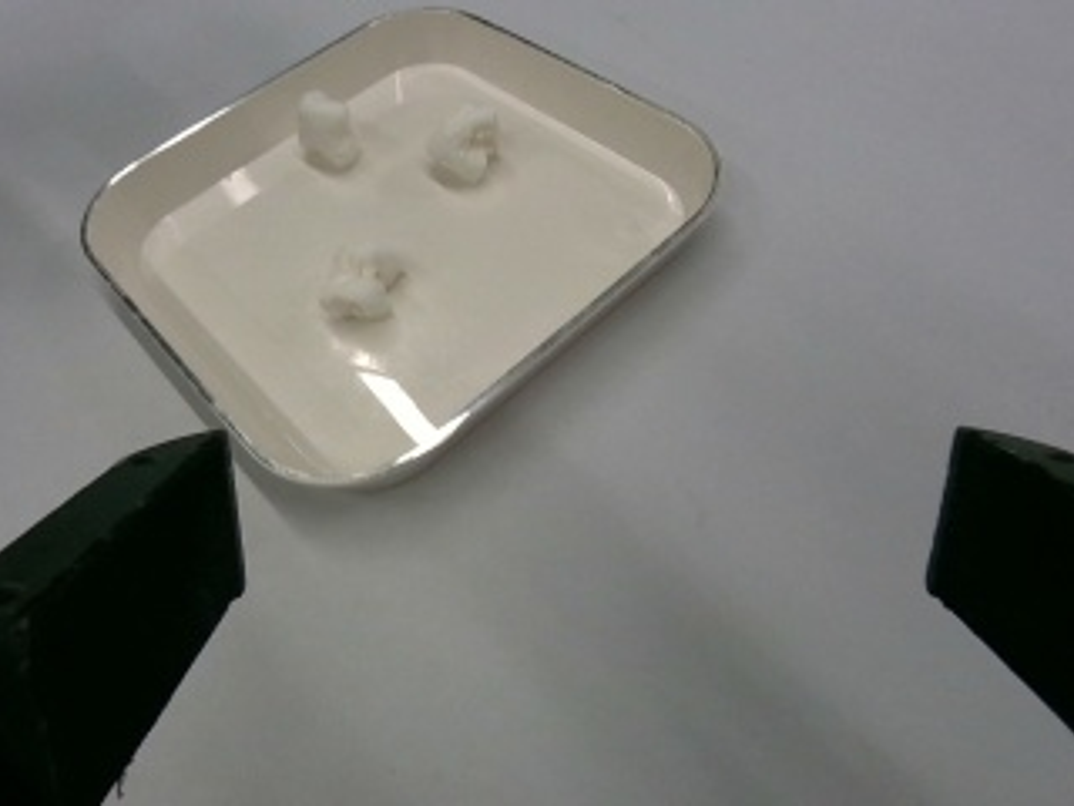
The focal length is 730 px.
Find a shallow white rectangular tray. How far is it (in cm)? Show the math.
Pixel: (216, 226)
Edges: (196, 382), (573, 64)
Span in pixels = sqrt((573 - 196)^2 + (382 - 64)^2) = 493 px
Actual span: about 14.9 cm
Distance from the camera = focal length * actual span / span in pixels = 730 * 14.9 / 493 = 22.1 cm
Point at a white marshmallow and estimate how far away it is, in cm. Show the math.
Pixel: (327, 132)
Edges: (330, 99), (330, 169)
Span in pixels = 169 - 99 = 70 px
Actual span: about 2.2 cm
Distance from the camera = focal length * actual span / span in pixels = 730 * 2.2 / 70 = 22.9 cm
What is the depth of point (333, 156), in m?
0.234
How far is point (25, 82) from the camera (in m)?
0.300
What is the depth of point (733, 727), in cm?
14.0
